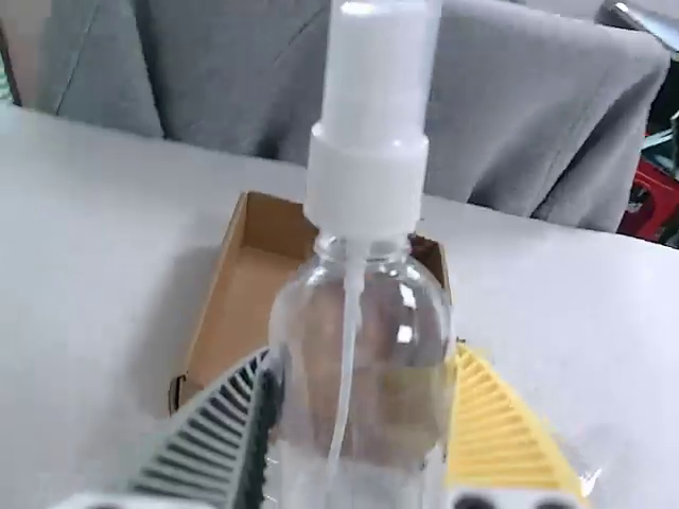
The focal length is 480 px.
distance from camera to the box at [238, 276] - 34.8 centimeters
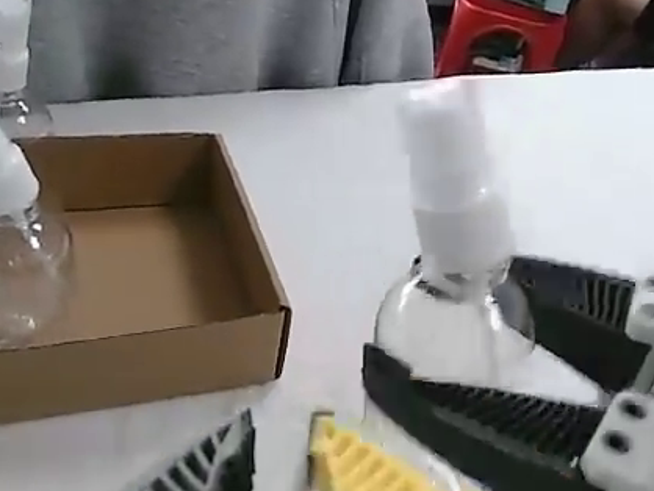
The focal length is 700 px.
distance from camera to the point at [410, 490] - 10.5 centimeters
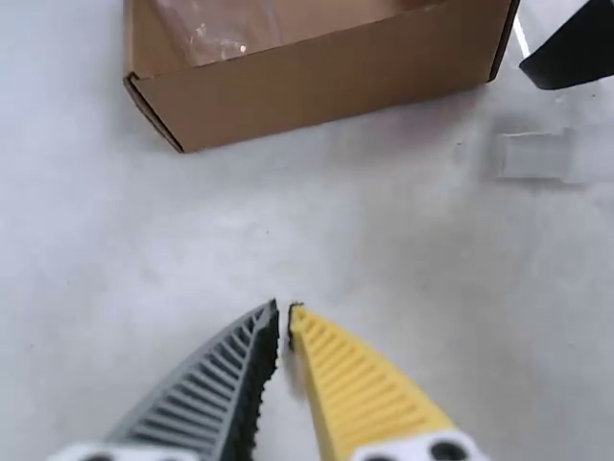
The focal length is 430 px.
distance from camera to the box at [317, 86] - 19.0 centimeters
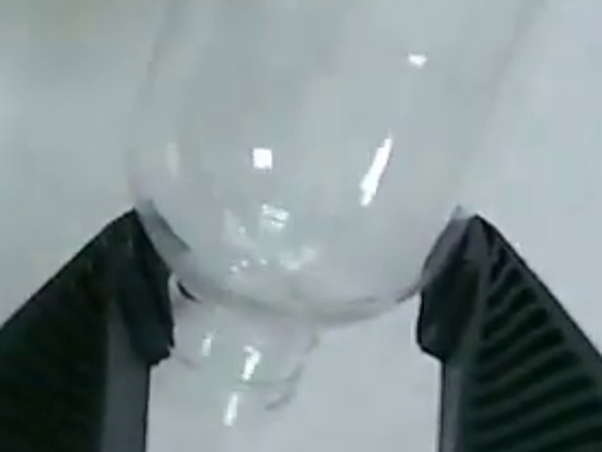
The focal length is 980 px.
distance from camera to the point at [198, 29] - 16.7 centimeters
